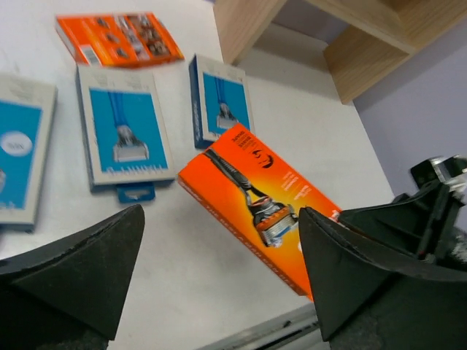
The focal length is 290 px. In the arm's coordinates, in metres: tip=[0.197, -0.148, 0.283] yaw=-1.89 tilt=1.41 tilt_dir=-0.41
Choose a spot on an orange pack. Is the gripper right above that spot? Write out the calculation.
Orange pack: at (238, 179)
Spot straight below the gripper: (119, 279)
Offset right in the image ≈ 0.069 m
Offset up in the image ≈ 0.083 m
Image right, in the arm's axes = (cos(yaw), sin(yaw)) = (cos(-1.89), sin(-1.89)) = (-0.314, -0.949)
Image up, in the arm's axes = (-sin(yaw), cos(yaw)) = (0.949, -0.314)
Move = offset right * image right + offset up * image up = 0.069 * (-0.314, -0.949) + 0.083 * (0.949, -0.314) = (0.057, -0.092) m
Goal = tip + move = (0.197, -0.148) + (0.057, -0.092) = (0.254, -0.240) m
Distance to move = sqrt(0.057^2 + (-0.092)^2) = 0.108 m
Lined up (within 0.02 m)? 0.108 >= 0.02, so no
